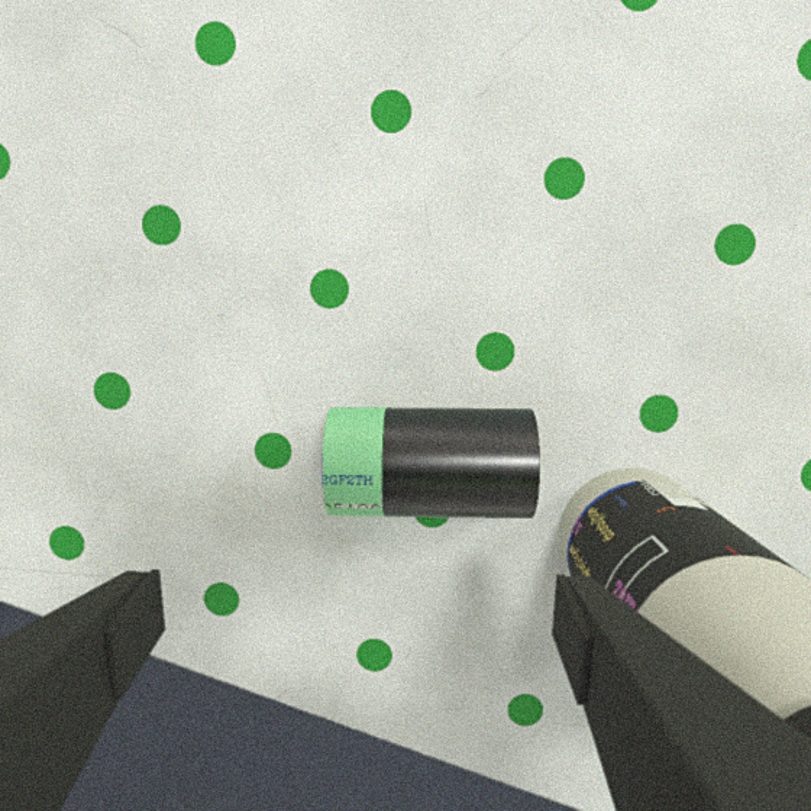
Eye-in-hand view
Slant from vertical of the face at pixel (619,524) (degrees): 0
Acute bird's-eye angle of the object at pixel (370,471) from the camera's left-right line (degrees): 0
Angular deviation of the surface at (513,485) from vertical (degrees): 81
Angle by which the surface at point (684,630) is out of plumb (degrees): 23
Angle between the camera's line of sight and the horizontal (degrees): 81
